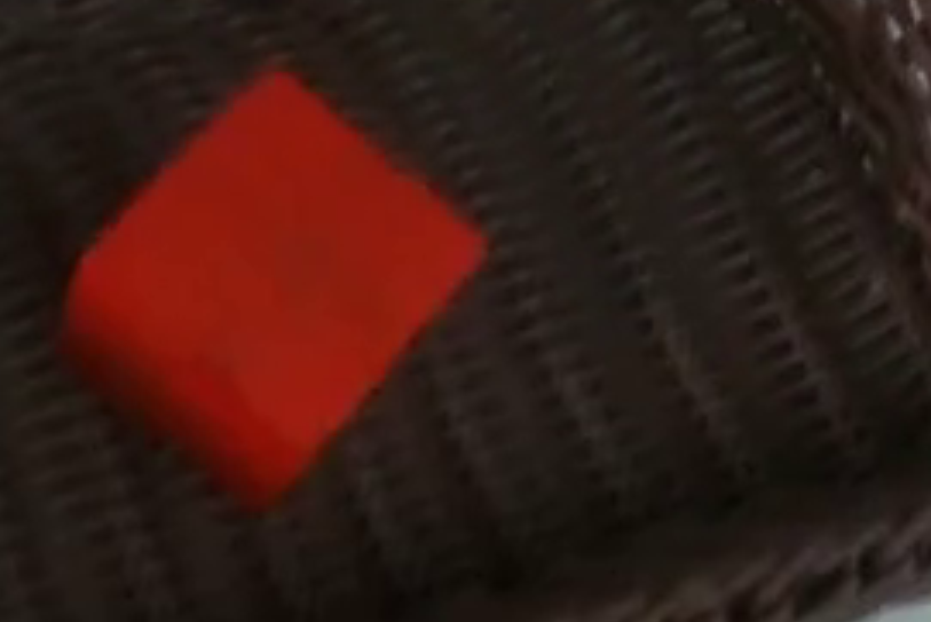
Width of the red cube please. Measure in inches. Just the number. -> 1.9
